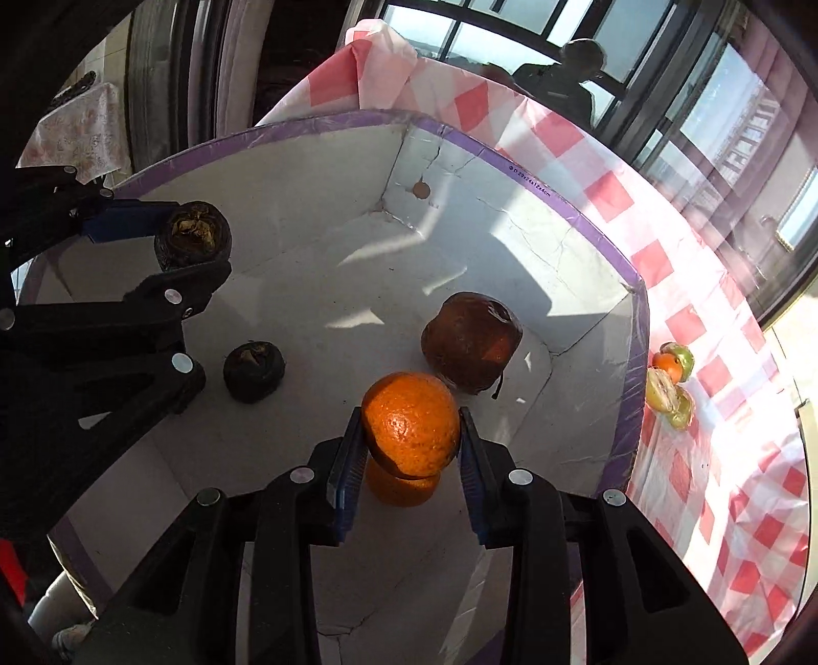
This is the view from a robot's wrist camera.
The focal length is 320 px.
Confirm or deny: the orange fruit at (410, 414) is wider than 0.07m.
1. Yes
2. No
2

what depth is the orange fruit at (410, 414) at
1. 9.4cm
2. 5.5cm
1

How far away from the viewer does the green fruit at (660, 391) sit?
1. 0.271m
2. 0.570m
1

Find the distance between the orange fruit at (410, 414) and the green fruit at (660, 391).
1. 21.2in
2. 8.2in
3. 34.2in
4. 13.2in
4

